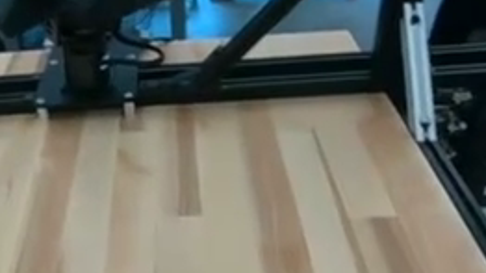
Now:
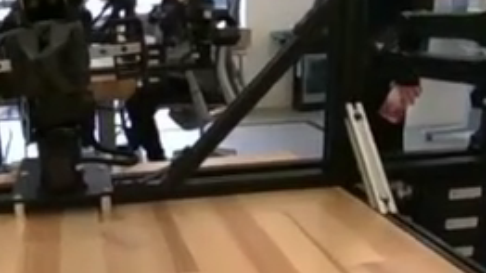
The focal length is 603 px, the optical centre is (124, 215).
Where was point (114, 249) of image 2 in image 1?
[125, 175]
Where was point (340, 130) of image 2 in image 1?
[393, 32]
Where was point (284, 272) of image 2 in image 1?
[286, 222]
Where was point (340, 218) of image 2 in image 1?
[369, 145]
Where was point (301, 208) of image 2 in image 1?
[332, 126]
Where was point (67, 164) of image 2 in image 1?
[92, 63]
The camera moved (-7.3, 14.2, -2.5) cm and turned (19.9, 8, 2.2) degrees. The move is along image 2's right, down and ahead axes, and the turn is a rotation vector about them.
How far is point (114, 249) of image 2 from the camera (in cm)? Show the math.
Match in image 1: (125, 175)
Lens distortion: small
Without the rotation = (125, 175) rotated by (-19.9, -8, -2.2) degrees = (40, 392)
Disparity in y = 392 - 249 = 143 px
Pixels from centre = 392 - 215 = 177 px
Depth = (focal length * move down - pixels from centre * move ahead) / disparity = (603 * 14.2 - 177 * (-2.5)) / 143 = (8562.6 - (-442.5)) / 143 = 9005.1 / 143 = 63.0 cm
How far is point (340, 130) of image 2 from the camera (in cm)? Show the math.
Match in image 1: (393, 32)
Lens distortion: small
Without the rotation = (393, 32) rotated by (-19.9, -8, -2.2) degrees = (285, 243)
Disparity in y = 243 - 130 = 113 px
Pixels from centre = 243 - 215 = 28 px
Depth = (focal length * move down - pixels from centre * move ahead) / disparity = (603 * 14.2 - 28 * (-2.5)) / 113 = (8562.6 - (-70)) / 113 = 8632.6 / 113 = 76.4 cm
